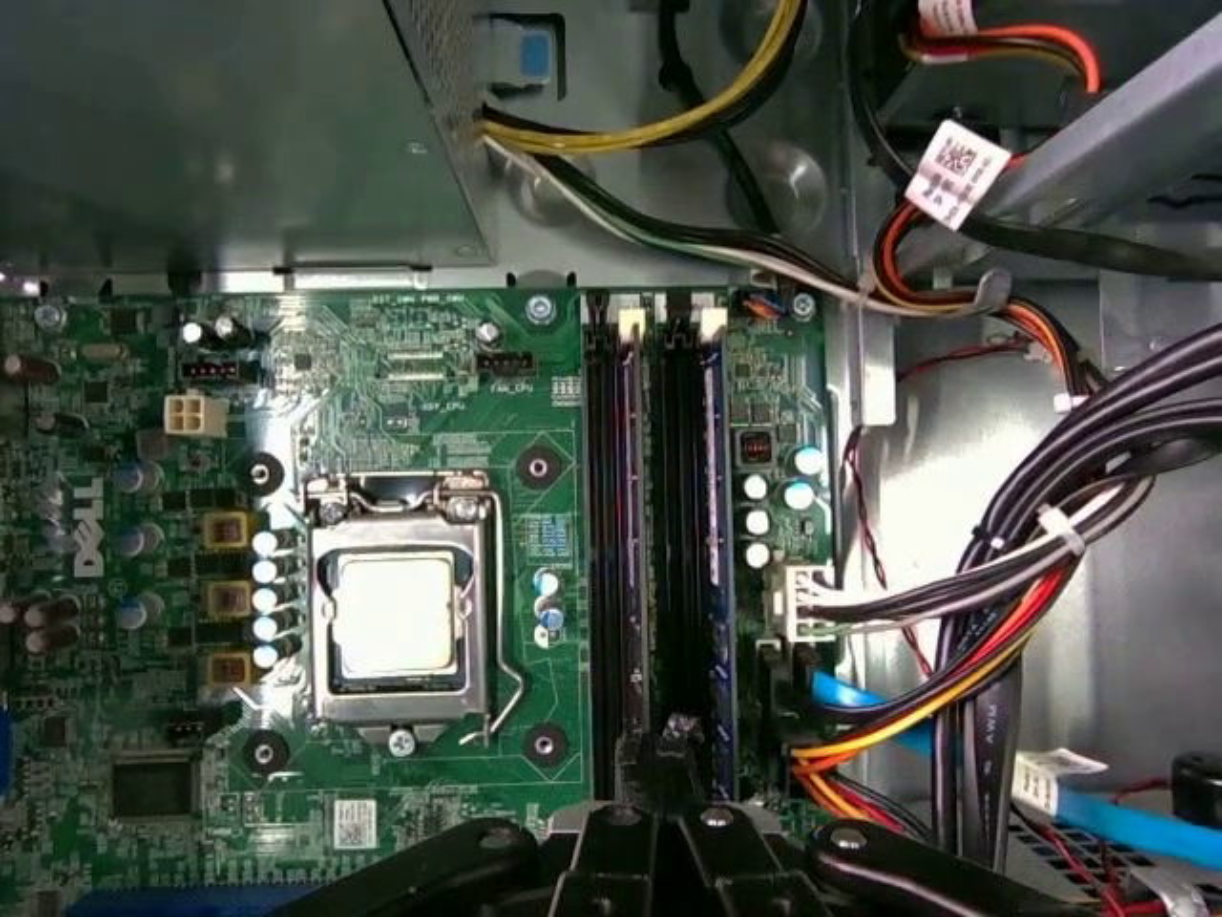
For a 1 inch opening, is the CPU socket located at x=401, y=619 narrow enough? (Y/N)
N.
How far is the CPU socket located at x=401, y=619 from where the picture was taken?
19.9 centimetres.
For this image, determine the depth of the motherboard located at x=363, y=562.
19.8 centimetres.
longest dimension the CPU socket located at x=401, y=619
6.6 centimetres.
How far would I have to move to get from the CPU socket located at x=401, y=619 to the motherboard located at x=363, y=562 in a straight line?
1.8 centimetres.
